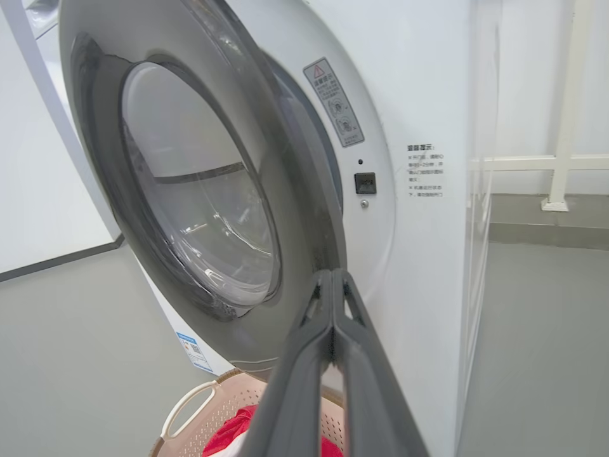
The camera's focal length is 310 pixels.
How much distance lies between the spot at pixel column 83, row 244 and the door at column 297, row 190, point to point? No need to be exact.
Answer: 79 inches
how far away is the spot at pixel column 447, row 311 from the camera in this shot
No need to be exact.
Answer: 13 inches
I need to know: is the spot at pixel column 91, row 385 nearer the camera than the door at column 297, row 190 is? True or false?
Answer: false
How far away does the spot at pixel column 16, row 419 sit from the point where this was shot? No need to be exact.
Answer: 30 inches
